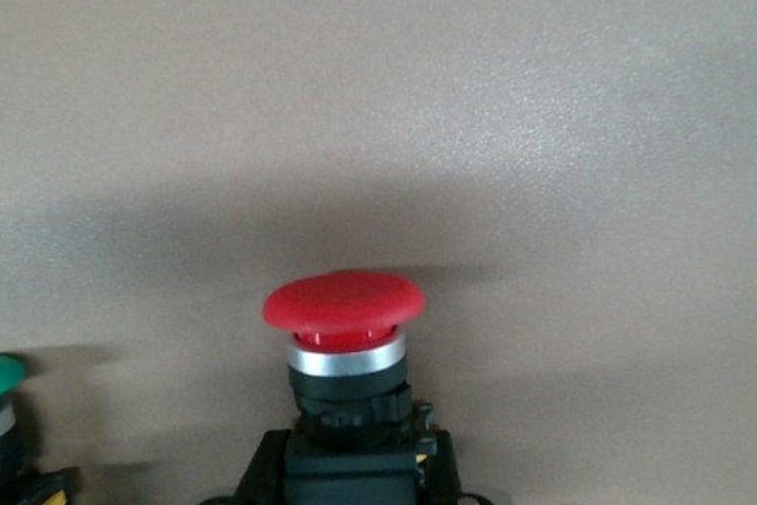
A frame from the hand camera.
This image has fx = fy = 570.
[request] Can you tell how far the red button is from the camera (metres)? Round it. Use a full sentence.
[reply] The distance from the camera to the red button is 0.14 m.
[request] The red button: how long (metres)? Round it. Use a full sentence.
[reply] Along its longest axis, the red button measures 0.04 m.
